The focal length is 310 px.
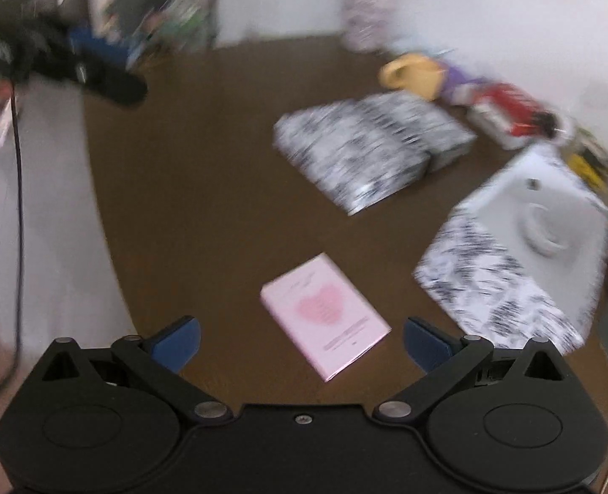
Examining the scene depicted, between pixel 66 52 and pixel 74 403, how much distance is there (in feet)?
0.448

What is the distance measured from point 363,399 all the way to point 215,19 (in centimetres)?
195.0

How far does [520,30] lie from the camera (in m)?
0.428

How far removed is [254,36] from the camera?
1219mm

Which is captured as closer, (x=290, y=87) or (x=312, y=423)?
(x=312, y=423)

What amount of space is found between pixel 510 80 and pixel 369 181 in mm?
526

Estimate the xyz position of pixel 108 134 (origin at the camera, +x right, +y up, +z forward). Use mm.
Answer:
(-305, 175, 401)

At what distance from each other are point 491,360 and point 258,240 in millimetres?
257

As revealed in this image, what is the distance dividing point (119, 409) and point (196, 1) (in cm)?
213.7

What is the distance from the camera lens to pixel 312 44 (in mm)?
715

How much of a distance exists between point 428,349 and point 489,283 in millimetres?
155

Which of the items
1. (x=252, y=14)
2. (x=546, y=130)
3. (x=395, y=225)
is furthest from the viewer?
(x=252, y=14)

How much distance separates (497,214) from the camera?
1.199ft

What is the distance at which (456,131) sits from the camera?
42.8 centimetres

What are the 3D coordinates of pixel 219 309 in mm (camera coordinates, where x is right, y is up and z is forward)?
(-72, -54, 260)

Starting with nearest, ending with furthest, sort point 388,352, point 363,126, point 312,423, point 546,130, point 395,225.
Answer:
point 312,423, point 388,352, point 395,225, point 363,126, point 546,130

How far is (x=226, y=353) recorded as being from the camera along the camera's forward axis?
23.8 cm

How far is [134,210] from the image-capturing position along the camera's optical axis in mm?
315

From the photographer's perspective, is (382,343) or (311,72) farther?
(311,72)

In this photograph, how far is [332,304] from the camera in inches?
10.04

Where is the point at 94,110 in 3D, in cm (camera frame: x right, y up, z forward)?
(-38.9, 25.2, 45.0)

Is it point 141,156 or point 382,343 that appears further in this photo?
point 141,156

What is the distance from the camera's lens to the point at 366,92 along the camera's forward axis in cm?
54.7
